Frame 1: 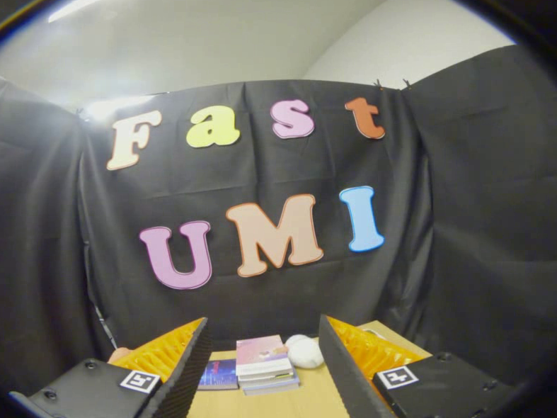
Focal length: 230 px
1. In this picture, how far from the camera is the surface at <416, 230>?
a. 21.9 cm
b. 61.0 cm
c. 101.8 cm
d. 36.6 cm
c. 101.8 cm
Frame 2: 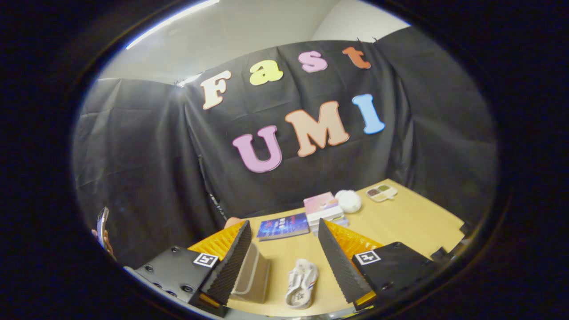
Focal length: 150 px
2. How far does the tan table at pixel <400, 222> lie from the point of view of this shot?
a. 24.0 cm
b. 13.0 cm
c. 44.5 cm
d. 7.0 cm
c. 44.5 cm
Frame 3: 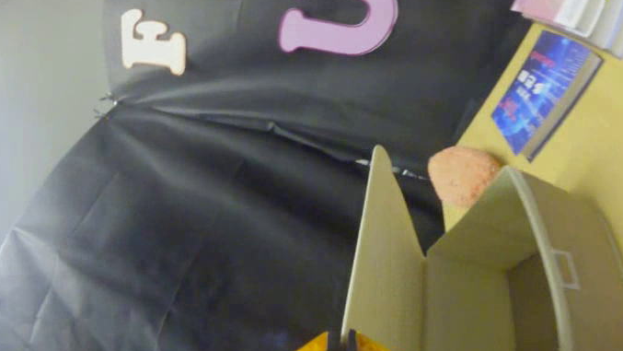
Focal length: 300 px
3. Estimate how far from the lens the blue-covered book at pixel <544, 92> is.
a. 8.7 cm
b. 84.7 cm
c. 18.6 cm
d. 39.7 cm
d. 39.7 cm
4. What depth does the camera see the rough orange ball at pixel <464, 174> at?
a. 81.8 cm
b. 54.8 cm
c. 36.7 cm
b. 54.8 cm
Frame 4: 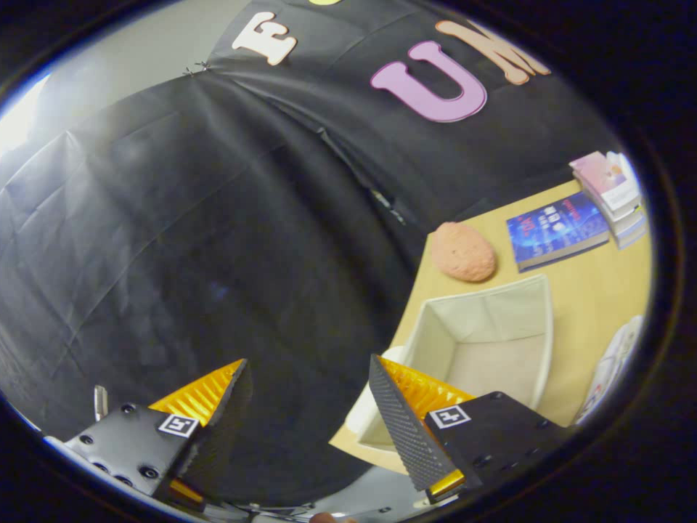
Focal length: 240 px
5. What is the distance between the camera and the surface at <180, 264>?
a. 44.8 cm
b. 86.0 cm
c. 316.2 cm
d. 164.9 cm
a. 44.8 cm
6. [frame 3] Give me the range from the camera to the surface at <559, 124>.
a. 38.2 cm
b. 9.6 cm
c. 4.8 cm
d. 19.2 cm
a. 38.2 cm
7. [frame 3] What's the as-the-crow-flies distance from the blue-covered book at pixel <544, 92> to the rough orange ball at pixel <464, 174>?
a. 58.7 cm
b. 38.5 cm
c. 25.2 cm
c. 25.2 cm
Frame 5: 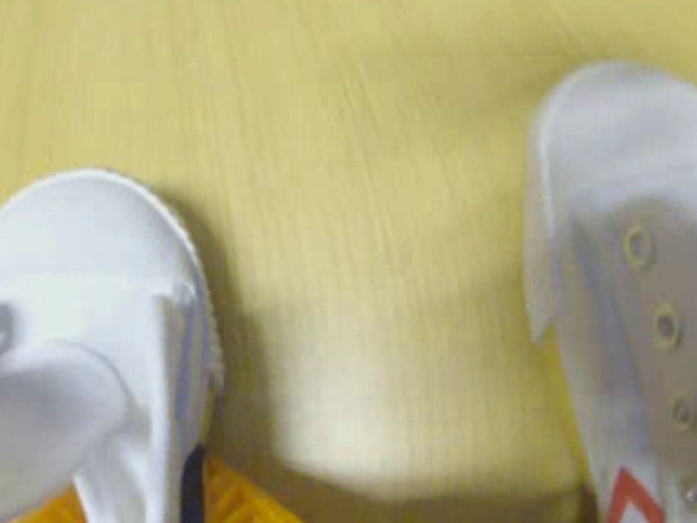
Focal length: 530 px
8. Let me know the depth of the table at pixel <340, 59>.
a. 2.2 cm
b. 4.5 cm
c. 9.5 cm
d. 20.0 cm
d. 20.0 cm
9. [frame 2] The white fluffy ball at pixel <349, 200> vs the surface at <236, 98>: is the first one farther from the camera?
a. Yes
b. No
b. No
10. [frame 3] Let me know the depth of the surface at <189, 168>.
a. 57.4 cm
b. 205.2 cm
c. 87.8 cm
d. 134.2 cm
c. 87.8 cm
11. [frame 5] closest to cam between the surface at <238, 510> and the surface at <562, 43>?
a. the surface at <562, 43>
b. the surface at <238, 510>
b. the surface at <238, 510>
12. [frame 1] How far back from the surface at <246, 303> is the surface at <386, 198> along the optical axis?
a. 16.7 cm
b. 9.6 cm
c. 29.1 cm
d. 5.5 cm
a. 16.7 cm
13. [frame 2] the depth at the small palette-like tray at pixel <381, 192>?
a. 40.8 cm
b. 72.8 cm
b. 72.8 cm
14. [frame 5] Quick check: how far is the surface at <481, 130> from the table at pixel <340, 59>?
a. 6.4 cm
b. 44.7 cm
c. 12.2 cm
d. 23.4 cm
a. 6.4 cm
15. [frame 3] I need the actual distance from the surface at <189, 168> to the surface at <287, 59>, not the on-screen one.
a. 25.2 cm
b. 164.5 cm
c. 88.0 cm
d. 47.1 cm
d. 47.1 cm
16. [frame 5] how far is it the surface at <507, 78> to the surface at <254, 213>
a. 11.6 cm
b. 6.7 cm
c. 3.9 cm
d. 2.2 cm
a. 11.6 cm
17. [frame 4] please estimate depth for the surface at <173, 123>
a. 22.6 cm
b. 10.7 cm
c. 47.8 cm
c. 47.8 cm
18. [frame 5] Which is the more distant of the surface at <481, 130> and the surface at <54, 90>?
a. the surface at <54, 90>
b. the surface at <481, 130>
a. the surface at <54, 90>
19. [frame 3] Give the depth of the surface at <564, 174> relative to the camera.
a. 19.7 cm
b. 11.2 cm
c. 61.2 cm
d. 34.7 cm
d. 34.7 cm
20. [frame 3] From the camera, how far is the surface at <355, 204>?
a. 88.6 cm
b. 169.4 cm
a. 88.6 cm
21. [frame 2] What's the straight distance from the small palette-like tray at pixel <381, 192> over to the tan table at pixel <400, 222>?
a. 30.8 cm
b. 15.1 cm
a. 30.8 cm
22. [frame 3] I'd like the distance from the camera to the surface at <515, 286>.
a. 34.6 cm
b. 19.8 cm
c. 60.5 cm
a. 34.6 cm
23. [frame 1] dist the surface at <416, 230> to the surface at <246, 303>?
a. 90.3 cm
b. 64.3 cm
a. 90.3 cm
